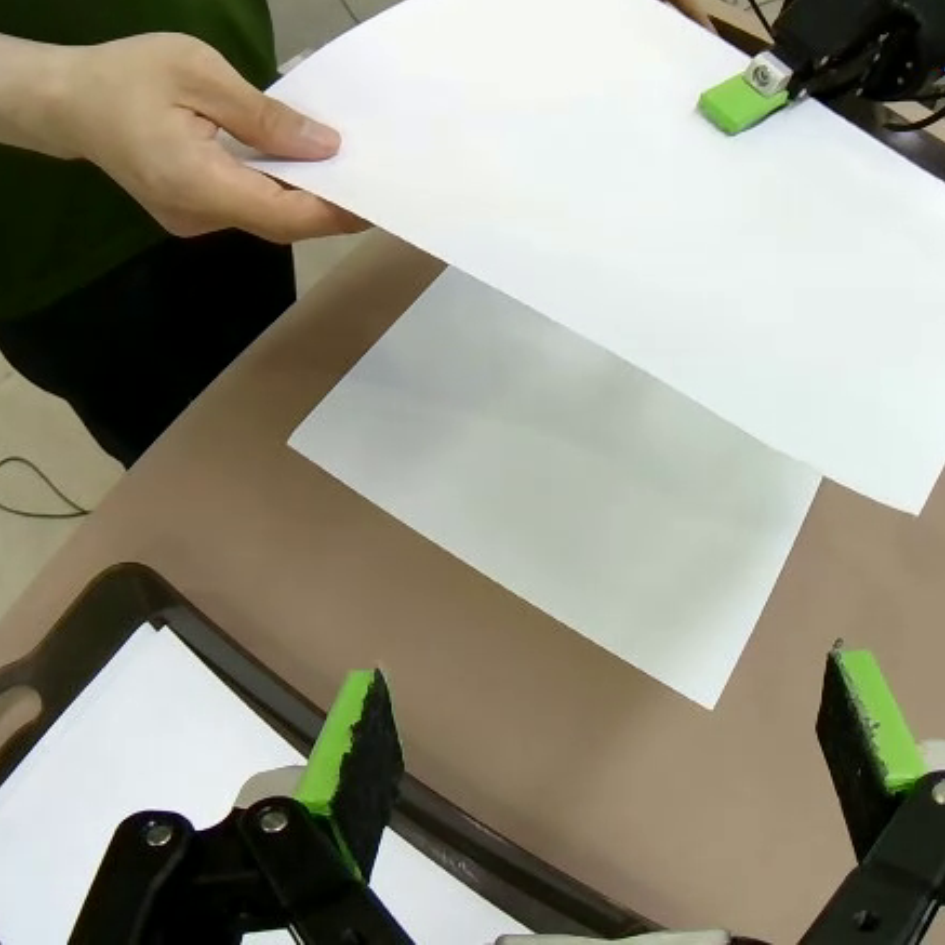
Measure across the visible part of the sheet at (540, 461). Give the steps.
Physical span ≈ 29.4 cm
Endpoints: (363, 358), (768, 594)
Span in the image = √((768 - 363)² + (594 - 358)²) = 469 px
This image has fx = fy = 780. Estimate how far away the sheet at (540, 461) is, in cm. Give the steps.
Depth = focal length × physical span / span in the image = 780 × 29.4 / 469 = 48.9 cm
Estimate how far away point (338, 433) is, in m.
0.463
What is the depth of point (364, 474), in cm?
45.3
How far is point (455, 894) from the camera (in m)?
0.343
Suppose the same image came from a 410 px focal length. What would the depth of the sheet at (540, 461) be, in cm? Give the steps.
Depth = focal length × physical span / span in the image = 410 × 29.4 / 469 = 25.7 cm
